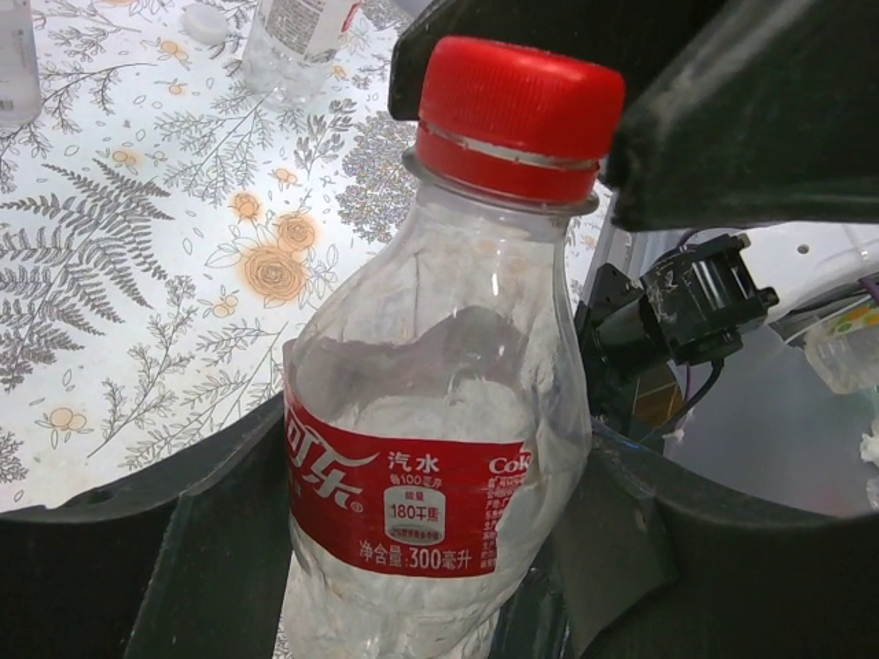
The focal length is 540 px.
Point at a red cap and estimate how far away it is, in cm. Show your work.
Position in the image: (519, 120)
Opposite edges: (499, 191), (534, 50)
Apparent size = √((534 − 499)² + (191 − 50)²) = 145 px
Real size ≈ 1.8 cm
Depth = focal length × real size / apparent size = 540 × 1.8 / 145 = 6.7 cm
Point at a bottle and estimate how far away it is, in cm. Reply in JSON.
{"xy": [434, 383], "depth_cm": 8.6}
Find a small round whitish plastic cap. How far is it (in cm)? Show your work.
Position in the image: (206, 24)
Opposite edges: (184, 24), (227, 24)
Apparent size = 227 − 184 = 43 px
Real size ≈ 3.4 cm
Depth = focal length × real size / apparent size = 540 × 3.4 / 43 = 42.7 cm
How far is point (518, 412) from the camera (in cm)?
8.7
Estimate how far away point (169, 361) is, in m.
0.31
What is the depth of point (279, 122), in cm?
43.0
